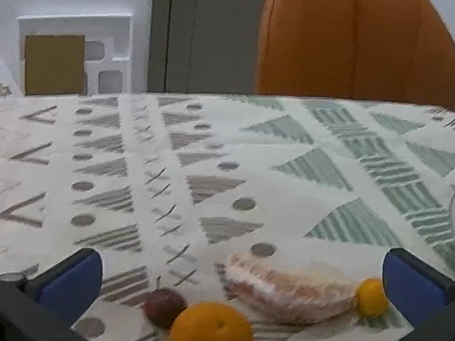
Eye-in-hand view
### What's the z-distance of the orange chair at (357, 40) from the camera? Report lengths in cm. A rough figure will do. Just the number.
79

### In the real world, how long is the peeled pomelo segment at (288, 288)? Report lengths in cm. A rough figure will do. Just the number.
8

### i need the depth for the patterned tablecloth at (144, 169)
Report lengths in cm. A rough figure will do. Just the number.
35

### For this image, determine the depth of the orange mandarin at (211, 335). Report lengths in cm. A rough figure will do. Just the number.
19

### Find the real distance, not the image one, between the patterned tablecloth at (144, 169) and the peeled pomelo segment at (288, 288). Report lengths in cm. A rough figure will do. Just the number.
17

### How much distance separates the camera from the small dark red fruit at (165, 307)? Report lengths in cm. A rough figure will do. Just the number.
22

